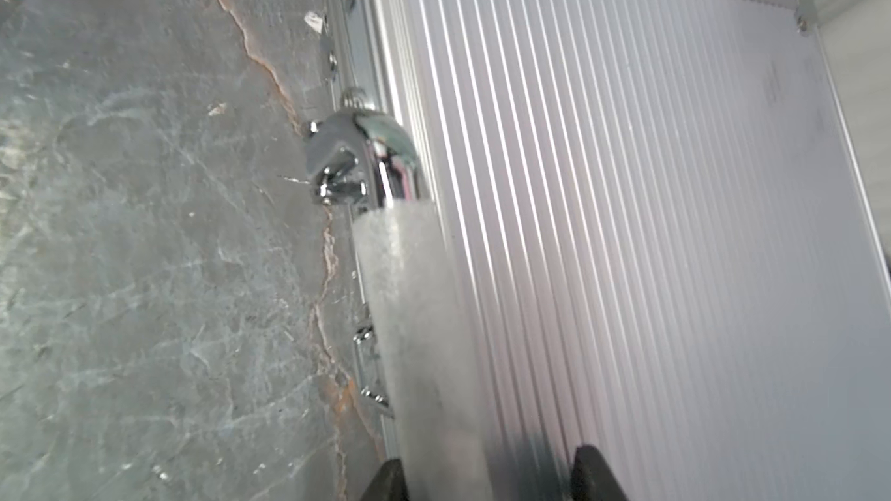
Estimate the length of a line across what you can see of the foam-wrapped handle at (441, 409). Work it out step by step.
Physical span ≈ 1.4 cm
Edge pixels: (395, 419), (477, 403)
Apparent span = sqrt((477 - 395)^2 + (419 - 403)^2) = 84 px
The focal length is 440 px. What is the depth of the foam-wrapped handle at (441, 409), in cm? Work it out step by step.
Distance = focal length * physical span / apparent span = 440 * 1.4 / 84 = 7.3 cm
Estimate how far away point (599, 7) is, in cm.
13.1
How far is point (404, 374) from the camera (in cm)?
7.5
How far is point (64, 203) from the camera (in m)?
0.116
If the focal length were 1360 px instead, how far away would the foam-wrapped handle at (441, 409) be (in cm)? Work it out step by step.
Distance = focal length * physical span / apparent span = 1360 * 1.4 / 84 = 22.7 cm
